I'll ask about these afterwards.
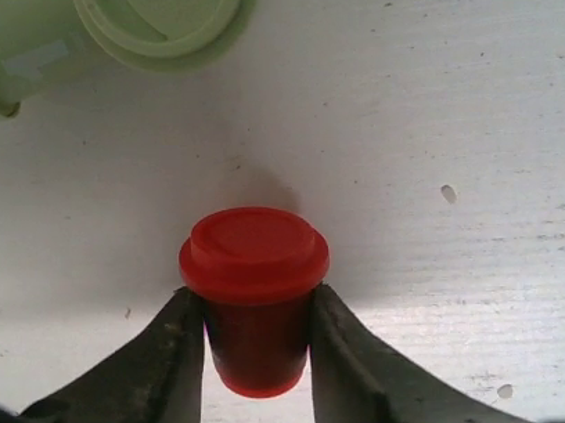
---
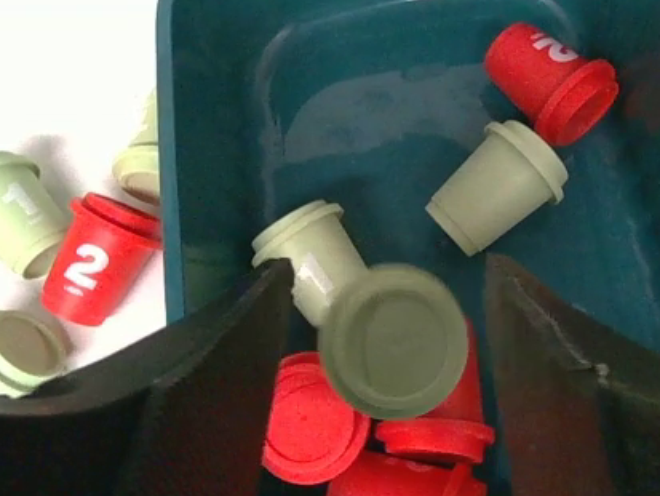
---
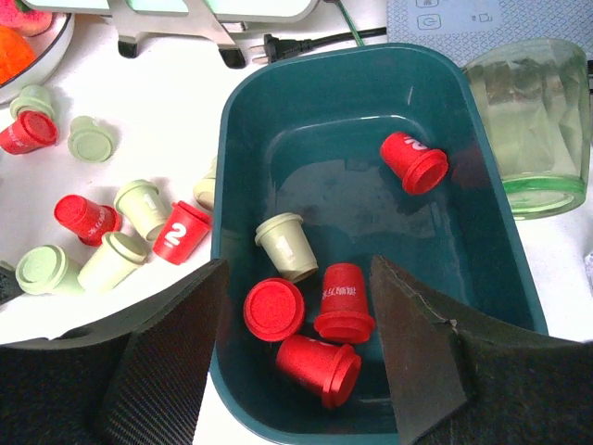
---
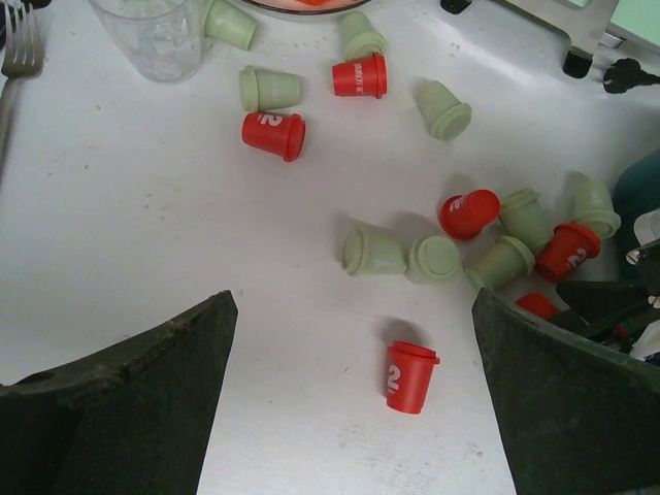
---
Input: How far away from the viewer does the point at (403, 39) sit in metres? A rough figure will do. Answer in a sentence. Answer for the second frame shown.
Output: From the lens, the point at (403, 39) is about 0.25 meters away.
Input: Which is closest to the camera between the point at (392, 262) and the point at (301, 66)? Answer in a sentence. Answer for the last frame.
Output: Looking at the point at (392, 262) and the point at (301, 66), what sits nearer the lens is the point at (392, 262).
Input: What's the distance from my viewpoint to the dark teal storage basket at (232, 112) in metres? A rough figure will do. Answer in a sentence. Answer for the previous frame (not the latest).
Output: By my estimate, the dark teal storage basket at (232, 112) is 0.25 meters from the camera.
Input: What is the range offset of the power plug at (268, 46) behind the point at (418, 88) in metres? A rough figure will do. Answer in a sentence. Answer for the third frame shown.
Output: The front-to-back separation from the point at (418, 88) back to the power plug at (268, 46) is 0.07 meters.
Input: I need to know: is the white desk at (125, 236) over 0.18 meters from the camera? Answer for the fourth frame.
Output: yes
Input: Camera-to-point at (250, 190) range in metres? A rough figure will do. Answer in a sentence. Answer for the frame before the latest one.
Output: Along the camera's viewing axis, the point at (250, 190) is 0.28 meters out.
